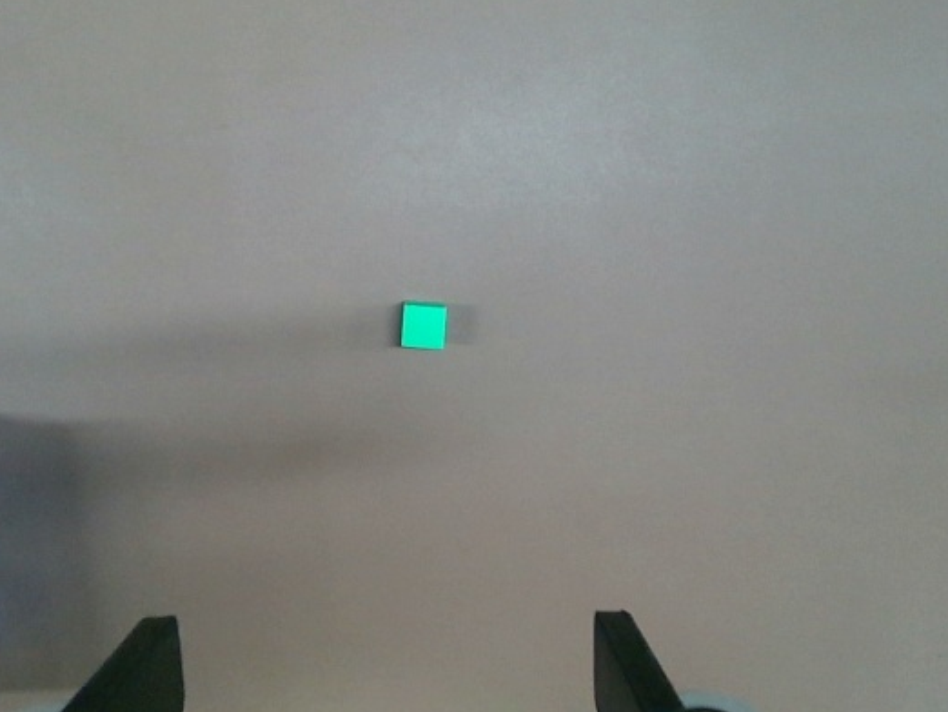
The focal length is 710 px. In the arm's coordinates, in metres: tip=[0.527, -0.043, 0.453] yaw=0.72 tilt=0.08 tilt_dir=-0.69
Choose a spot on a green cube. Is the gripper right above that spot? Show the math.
Green cube: at (424, 320)
Spot straight below the gripper: (410, 343)
Gap right in the image ≈ 0.011 m
Gap up in the image ≈ 0.019 m
Image right, in the arm's axes = (cos(yaw), sin(yaw)) = (cos(0.72), sin(0.72)) = (0.752, 0.659)
Image up, in the arm's axes = (-sin(yaw), cos(yaw)) = (-0.659, 0.752)
Move = gap right × image right + gap up × image up = 0.011 × (0.752, 0.659) + 0.019 × (-0.659, 0.752) = (-0.004, 0.022) m
Target = tip + move = (0.527, -0.043) + (-0.004, 0.022) = (0.523, -0.021) m
Distance to move = √((-0.004)² + 0.022²) = 0.022 m
Lined up (within 0.02 m)? 0.022 ≥ 0.02, so no
